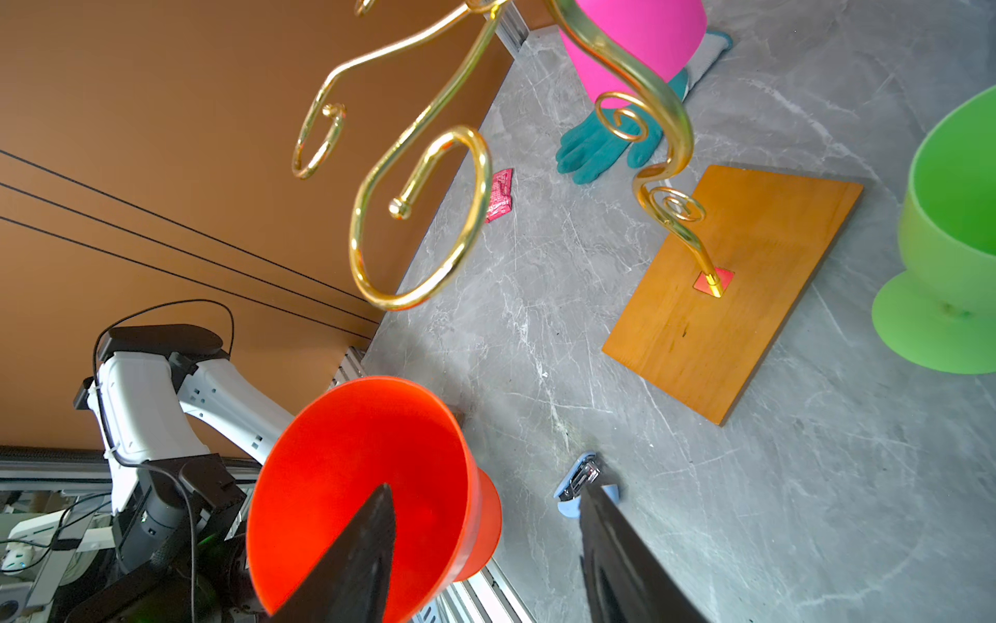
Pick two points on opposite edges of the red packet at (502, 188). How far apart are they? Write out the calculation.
Real size ~ 8.1 cm
Edge pixels: (498, 217), (506, 169)
Apparent size = sqrt((506 - 498)**2 + (217 - 169)**2) = 49 px
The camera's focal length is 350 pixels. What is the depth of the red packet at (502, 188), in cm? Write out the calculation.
Distance = focal length * real size / apparent size = 350 * 8.1 / 49 = 57.9 cm
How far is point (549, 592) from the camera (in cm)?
34.7
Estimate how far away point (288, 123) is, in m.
0.575
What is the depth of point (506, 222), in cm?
56.5
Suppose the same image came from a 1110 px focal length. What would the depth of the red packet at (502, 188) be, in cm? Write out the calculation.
Distance = focal length * real size / apparent size = 1110 * 8.1 / 49 = 183.5 cm
